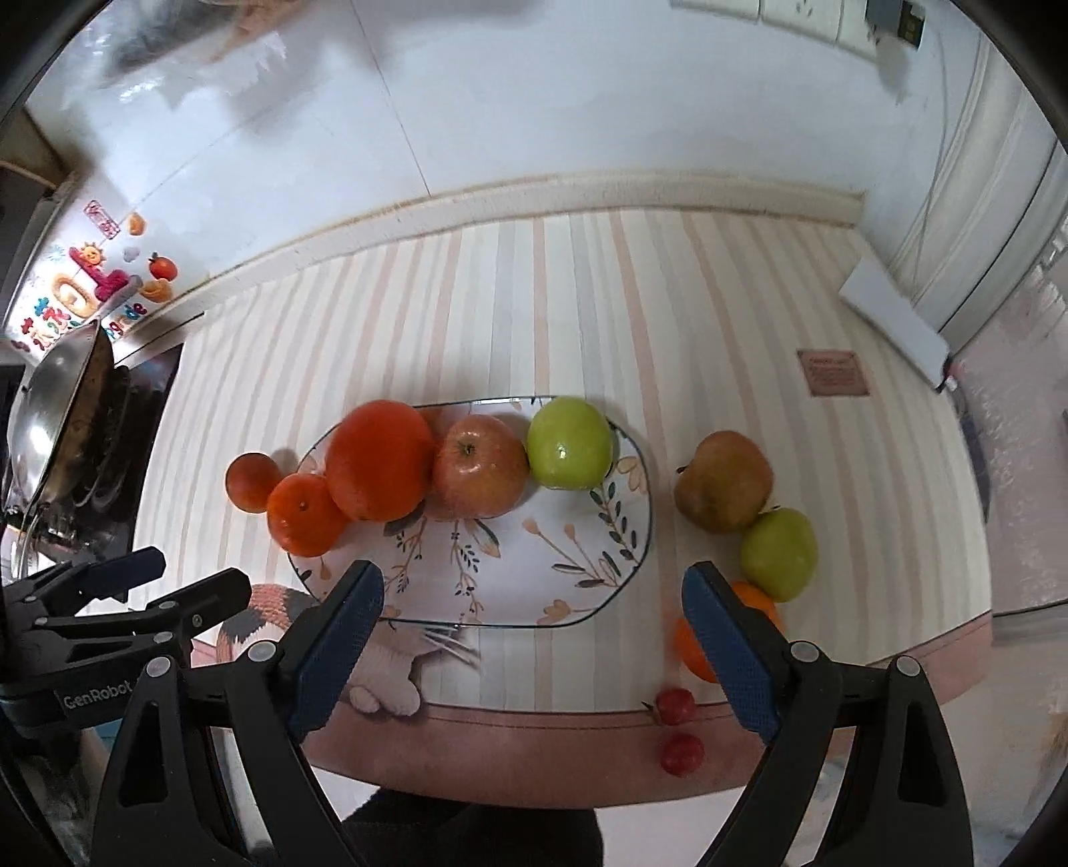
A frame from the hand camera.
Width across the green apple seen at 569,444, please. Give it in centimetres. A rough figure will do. Roughly 5 centimeters.
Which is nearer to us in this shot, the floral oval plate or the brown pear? The brown pear.
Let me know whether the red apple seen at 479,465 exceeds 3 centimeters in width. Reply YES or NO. YES.
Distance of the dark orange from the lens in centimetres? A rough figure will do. Roughly 29 centimeters.
